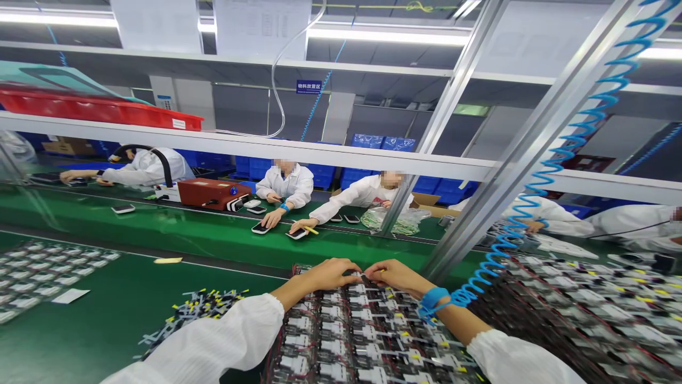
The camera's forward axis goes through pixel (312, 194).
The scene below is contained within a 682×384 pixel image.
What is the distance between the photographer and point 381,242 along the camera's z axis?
851 millimetres

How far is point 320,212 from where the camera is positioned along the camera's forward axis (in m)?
0.79

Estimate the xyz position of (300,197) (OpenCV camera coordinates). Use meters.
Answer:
(-0.068, 0.020, 0.983)

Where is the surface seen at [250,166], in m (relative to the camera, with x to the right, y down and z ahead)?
(-1.419, -0.841, 3.851)

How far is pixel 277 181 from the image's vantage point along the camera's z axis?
46.65 inches

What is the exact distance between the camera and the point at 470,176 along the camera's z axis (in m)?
0.34

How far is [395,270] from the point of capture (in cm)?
33.4

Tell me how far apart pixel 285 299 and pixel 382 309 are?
21.4 centimetres

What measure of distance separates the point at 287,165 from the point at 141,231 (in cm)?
93.4

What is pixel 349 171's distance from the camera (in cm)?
373.0

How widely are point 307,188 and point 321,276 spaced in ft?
2.48

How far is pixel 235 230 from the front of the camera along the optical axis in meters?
0.77

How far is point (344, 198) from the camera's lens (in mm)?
913

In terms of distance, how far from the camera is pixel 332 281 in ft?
1.12

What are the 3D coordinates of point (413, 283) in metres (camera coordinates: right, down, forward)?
(0.179, 0.209, 0.298)

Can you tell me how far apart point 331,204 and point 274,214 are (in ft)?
0.95
